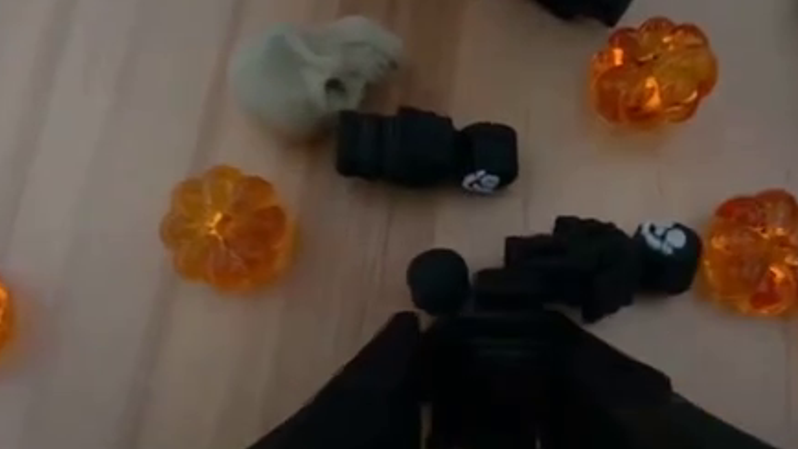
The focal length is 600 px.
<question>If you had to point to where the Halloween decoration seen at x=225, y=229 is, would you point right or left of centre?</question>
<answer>left</answer>
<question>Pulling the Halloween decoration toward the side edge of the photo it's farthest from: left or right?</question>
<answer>right</answer>
